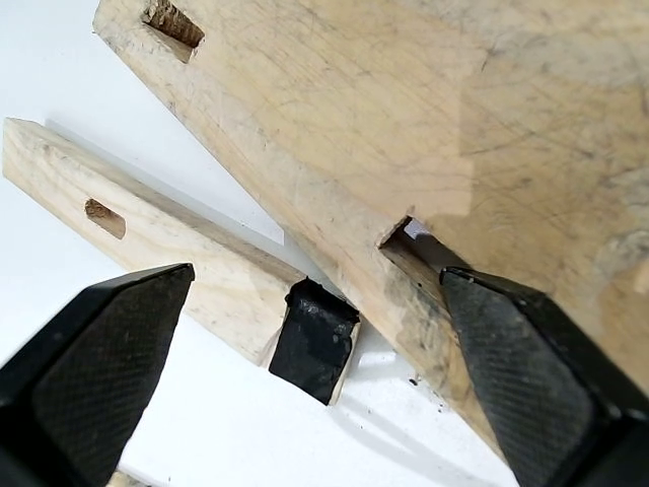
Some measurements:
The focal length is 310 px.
farther from camera: the loose leg near (163, 248) than pixel (295, 238)?

yes

farther from camera: pixel (248, 166) than pixel (555, 72)?

yes

farther from camera: pixel (340, 196) than pixel (145, 337)?

yes

farther from camera: pixel (362, 415) than pixel (423, 190)?

yes

What distance is there between pixel (248, 166) and the loose leg near (163, 248)?

53 mm

